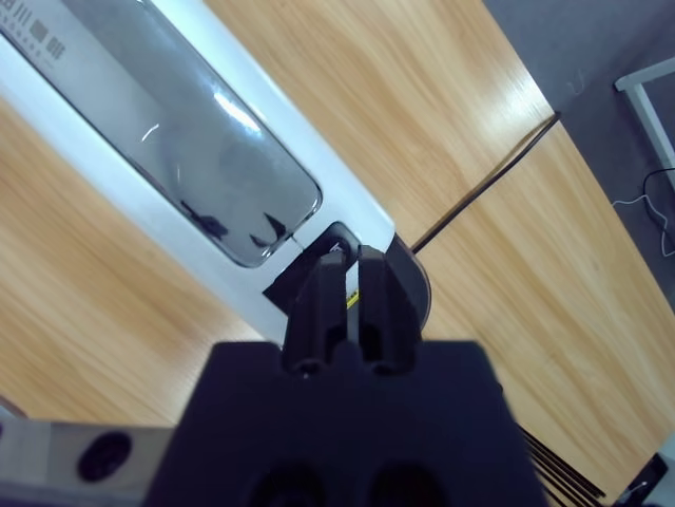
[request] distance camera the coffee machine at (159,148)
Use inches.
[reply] 5.1 in or so.
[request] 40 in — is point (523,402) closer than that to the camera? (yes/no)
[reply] Yes.
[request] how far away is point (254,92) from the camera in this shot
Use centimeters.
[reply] It's about 13.5 cm away.
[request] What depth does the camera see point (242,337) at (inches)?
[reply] Roughly 14.1 in.
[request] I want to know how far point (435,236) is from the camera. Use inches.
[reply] I'd say 15.4 in.
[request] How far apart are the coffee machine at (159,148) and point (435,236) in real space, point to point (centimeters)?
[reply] I'd say 32.4 cm.
